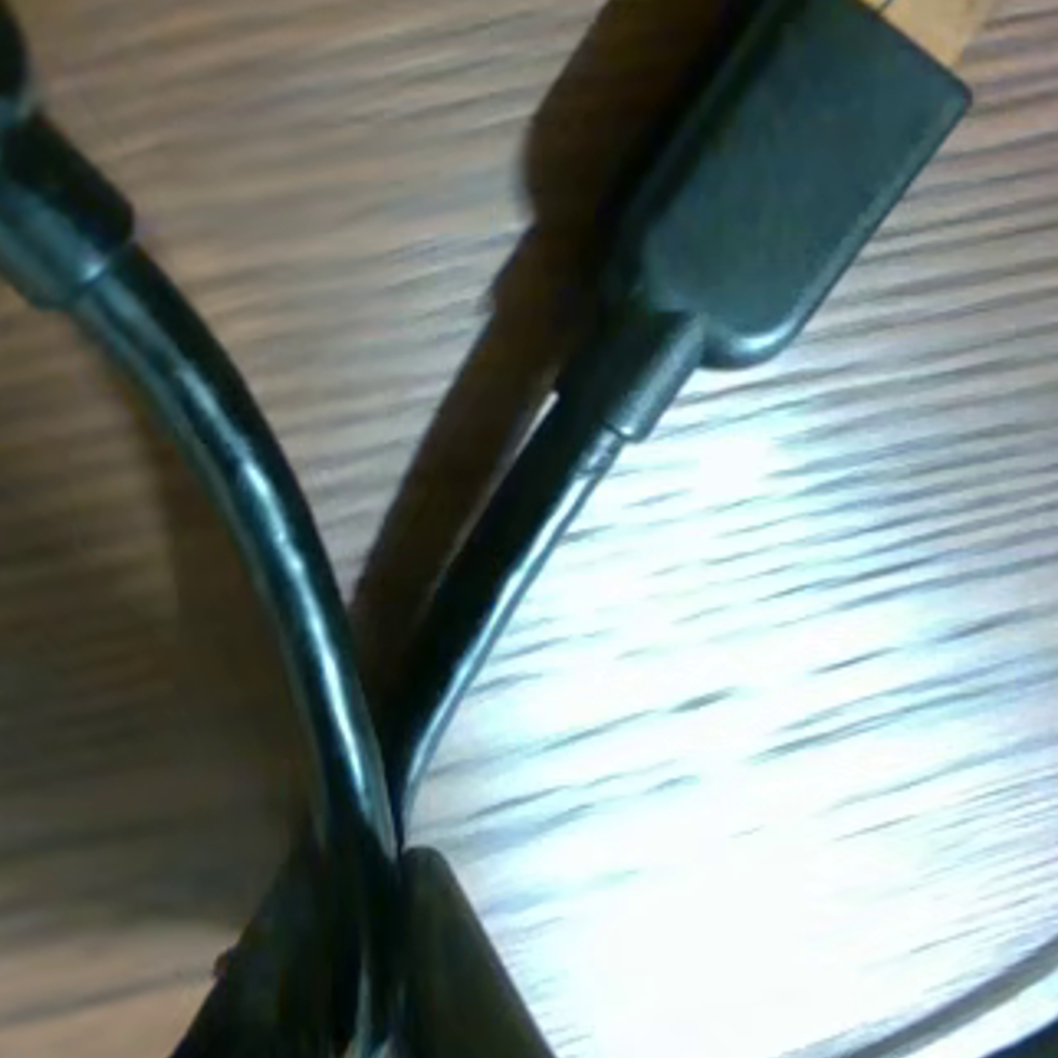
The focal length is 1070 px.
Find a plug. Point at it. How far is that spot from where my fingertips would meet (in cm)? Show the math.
Where the fingertips would meet: pixel (372, 899), depth ≈ 9.5 cm
Plug: pixel (826, 110), depth ≈ 6.5 cm
Forward = object depth - fingertip depth = 6.5 - 9.5 = -3.0 cm
Right of the fingertips ≈ 2.8 cm
Down from the fingertips ≈ -5.9 cm
Total distance = √(forward² + right² + down²) = √((-3.0)² + 2.8² + (-5.9)²) = 7.2 cm
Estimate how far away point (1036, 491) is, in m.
0.09
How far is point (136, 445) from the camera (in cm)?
7.3
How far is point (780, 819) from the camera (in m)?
0.11
